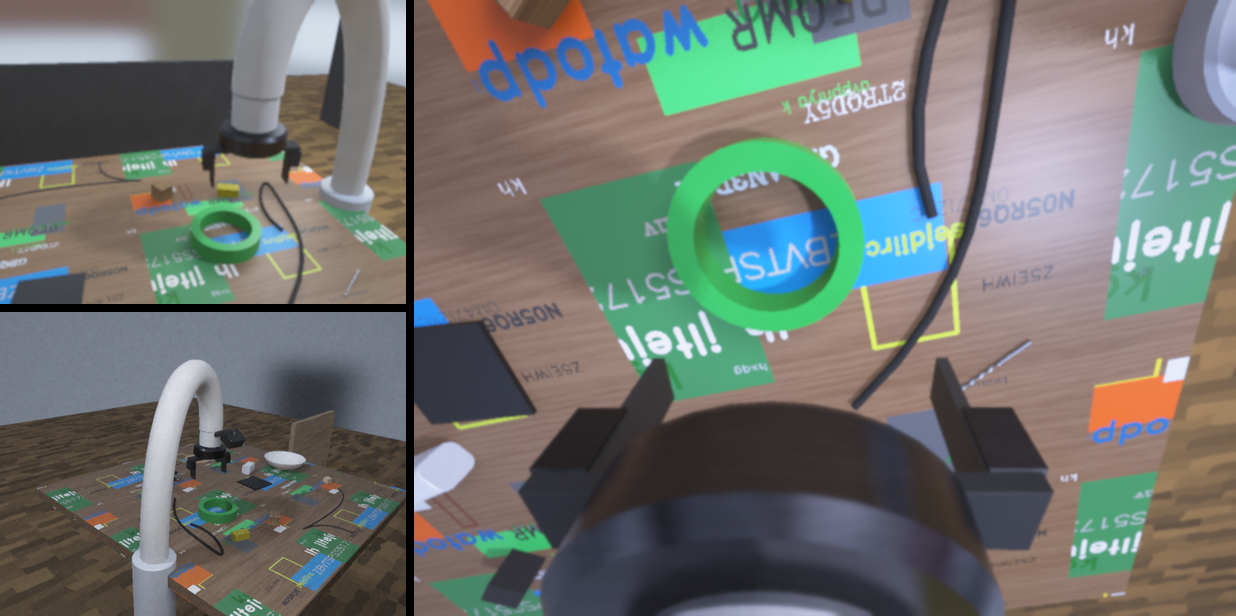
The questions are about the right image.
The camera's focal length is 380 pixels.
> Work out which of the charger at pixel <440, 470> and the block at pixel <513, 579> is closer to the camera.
The charger.
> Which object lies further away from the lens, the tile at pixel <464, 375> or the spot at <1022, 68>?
The tile at pixel <464, 375>.
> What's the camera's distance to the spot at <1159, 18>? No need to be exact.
177 mm.
